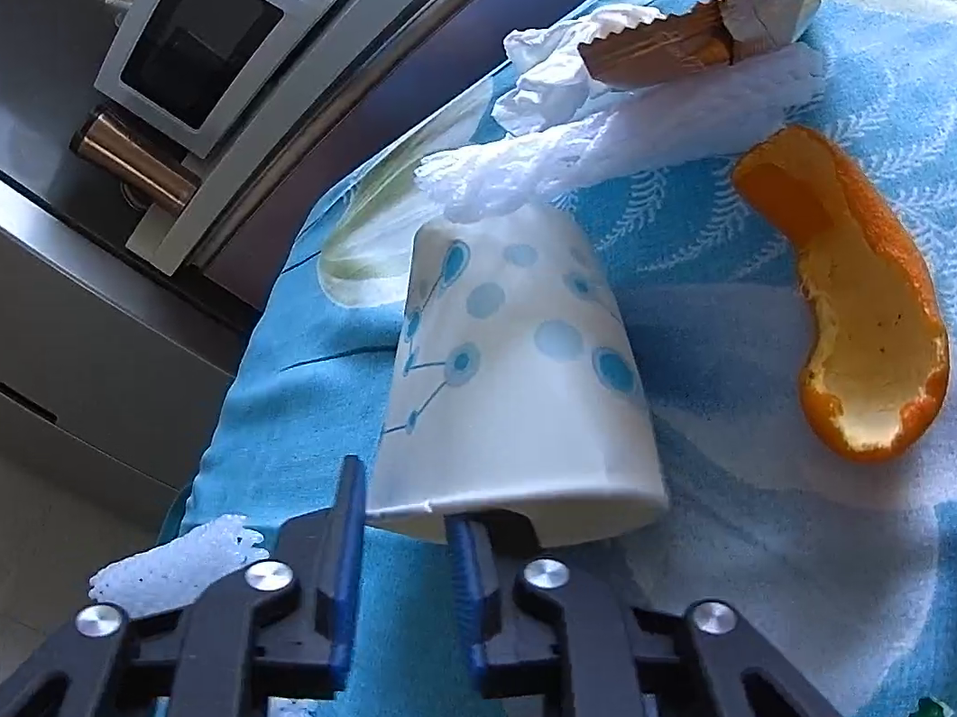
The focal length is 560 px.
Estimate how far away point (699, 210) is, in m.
0.141
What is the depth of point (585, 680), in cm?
5.6
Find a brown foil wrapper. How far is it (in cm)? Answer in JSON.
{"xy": [767, 6], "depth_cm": 7.6}
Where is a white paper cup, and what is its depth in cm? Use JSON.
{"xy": [517, 397], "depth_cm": 10.2}
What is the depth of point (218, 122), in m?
0.800
